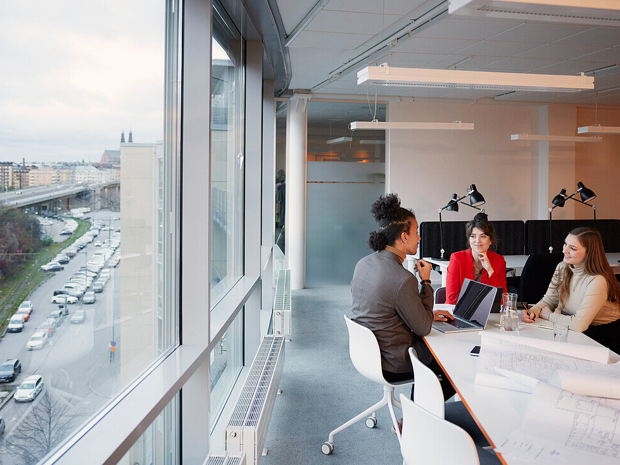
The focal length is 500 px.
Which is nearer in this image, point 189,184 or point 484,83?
point 189,184

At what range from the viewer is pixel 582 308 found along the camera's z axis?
111 inches

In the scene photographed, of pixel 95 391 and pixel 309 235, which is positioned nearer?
pixel 95 391

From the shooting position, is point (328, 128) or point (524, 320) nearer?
point (524, 320)

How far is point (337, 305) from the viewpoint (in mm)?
6863

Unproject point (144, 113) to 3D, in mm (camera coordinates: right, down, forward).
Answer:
(-631, -456, 1902)

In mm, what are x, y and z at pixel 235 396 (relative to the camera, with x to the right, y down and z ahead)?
(-525, 1163, 3532)

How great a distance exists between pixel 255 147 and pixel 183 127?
7.73 ft

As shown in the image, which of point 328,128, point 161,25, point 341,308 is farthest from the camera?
point 328,128

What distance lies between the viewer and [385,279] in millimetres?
2672

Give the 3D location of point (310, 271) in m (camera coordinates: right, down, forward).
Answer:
(0.01, 0.64, 8.21)

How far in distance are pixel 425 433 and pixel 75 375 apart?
109cm

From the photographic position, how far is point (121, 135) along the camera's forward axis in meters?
1.69

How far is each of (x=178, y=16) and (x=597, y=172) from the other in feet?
27.4

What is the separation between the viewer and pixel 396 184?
8.05 metres

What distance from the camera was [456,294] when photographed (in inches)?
135

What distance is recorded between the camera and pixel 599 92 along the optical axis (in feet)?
24.0

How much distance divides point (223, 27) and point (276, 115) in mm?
4643

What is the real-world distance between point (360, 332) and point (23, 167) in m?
1.95

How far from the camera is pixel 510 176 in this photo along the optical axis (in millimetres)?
8408

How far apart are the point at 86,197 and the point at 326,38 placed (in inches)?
160

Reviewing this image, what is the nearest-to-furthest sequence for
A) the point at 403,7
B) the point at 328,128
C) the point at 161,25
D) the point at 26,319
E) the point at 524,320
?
the point at 26,319
the point at 161,25
the point at 524,320
the point at 403,7
the point at 328,128

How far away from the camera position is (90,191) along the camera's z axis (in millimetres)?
1455
